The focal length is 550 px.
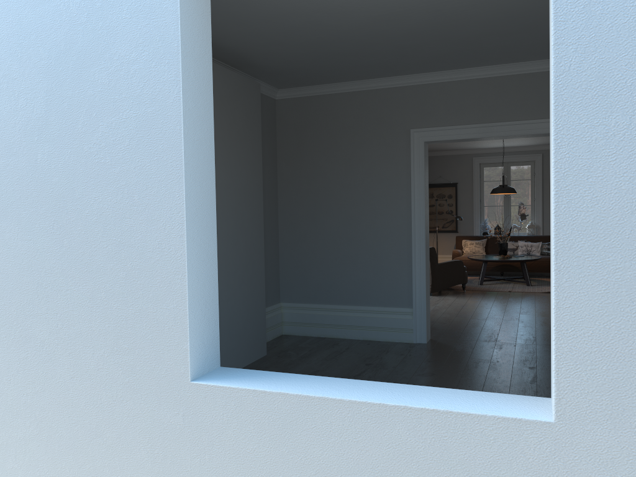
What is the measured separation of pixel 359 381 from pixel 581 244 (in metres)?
0.86

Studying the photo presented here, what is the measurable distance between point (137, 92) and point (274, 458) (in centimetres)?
136

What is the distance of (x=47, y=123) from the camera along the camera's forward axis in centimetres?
213

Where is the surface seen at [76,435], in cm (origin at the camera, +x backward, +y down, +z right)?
(-215, 78, -94)

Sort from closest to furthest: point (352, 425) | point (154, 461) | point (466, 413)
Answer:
point (466, 413) < point (352, 425) < point (154, 461)

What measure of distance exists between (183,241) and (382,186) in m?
4.06

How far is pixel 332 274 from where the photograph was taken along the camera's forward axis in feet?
19.8

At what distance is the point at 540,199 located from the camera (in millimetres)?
11894

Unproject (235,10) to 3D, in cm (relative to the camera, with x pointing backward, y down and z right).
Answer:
(-373, -152, -56)

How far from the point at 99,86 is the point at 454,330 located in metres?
5.10

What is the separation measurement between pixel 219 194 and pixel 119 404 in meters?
2.67

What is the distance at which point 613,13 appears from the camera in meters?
1.42

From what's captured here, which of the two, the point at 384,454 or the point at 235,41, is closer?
the point at 384,454

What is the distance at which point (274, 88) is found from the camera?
5.99m

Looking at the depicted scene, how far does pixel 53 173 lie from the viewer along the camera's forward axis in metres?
2.13

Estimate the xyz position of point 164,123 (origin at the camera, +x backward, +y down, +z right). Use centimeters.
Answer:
(-194, -39, -54)

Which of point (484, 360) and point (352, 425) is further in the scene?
point (484, 360)

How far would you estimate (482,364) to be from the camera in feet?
15.9

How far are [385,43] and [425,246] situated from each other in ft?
6.92

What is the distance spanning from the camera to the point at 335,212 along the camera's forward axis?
19.6ft

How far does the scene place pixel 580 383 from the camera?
148 centimetres

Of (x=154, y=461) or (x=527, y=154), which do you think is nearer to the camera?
(x=154, y=461)

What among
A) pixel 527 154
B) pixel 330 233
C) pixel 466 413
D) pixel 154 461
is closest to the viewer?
pixel 466 413
